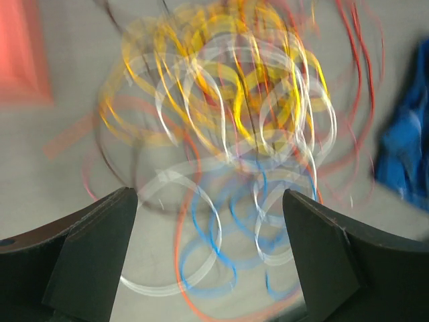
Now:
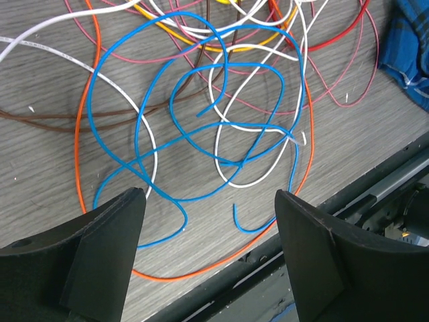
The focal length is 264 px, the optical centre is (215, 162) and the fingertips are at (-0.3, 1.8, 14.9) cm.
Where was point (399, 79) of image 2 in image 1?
[395, 192]
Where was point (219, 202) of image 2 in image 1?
[257, 273]
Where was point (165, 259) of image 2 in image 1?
[218, 306]
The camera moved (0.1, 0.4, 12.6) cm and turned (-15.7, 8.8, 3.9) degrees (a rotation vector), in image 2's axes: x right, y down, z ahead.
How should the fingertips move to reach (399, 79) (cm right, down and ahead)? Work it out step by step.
Same point in image 1: (395, 192)
Lens distortion: small
Corrected for the turn = (395, 192) rotated by (15.7, -8.8, -3.9) degrees = (342, 109)
Parallax in x = 342 - 399 = -57 px
Pixels from centre = 342 - 215 = 127 px
Depth = (focal length · move right - pixels from centre · move ahead) / parallax = (264 · 0.1 - 127 · 12.6) / (-57) = (26.4 - 1600.2) / (-57) = -1573.8 / (-57) = 27.6 cm
Right of the camera ≈ 19.6 cm
Down from the camera ≈ -8.8 cm
Offset = (right, down, depth) - fingertips = (19.6, -8.8, 27.6) - (-0.3, 1.8, 14.9) = (19.9, -10.6, 12.7) cm
Between the fingers? no
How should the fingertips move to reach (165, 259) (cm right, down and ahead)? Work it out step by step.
Same point in image 1: (218, 306)
Lens distortion: small
Corrected for the turn = (218, 306) rotated by (15.7, -8.8, -3.9) degrees = (185, 224)
Parallax in y = 224 - 259 = -35 px
Pixels from centre = 224 - 162 = 62 px
Depth = (focal length · move down - pixels from centre · move ahead) / parallax = (264 · 0.4 - 62 · 12.6) / (-35) = (105.6 - 781.2) / (-35) = -675.6 / (-35) = 19.3 cm
Right of the camera = (x - centre x) · depth / focal length = (165 - 215) · 19.3 / 264 = -3.7 cm
Down from the camera = (y - centre y) · depth / focal length = (259 - 162) · 19.3 / 264 = 7.1 cm
Offset = (right, down, depth) - fingertips = (-3.7, 7.1, 19.3) - (-0.3, 1.8, 14.9) = (-3.4, 5.3, 4.4) cm
Between the fingers? no
